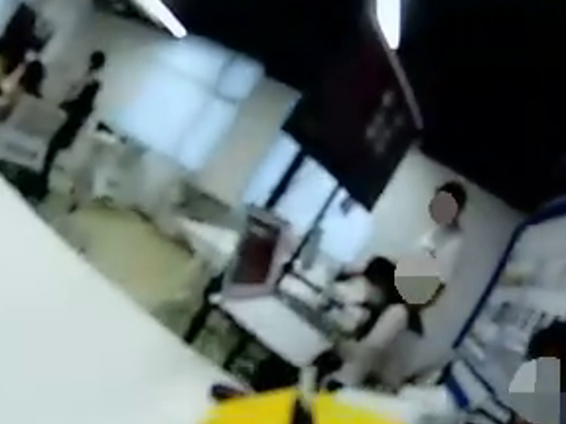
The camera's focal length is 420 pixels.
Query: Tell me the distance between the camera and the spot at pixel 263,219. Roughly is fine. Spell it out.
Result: one thousand forty-one millimetres
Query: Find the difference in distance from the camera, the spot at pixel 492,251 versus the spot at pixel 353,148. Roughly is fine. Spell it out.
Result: two thousand nine hundred seventy millimetres
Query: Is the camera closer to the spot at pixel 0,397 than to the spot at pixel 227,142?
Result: yes
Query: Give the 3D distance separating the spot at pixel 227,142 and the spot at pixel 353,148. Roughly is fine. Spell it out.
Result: four thousand thirty millimetres
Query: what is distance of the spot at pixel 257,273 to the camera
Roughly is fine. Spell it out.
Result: one thousand seventy-five millimetres
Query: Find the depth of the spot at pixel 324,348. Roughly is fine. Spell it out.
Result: one thousand forty-nine millimetres
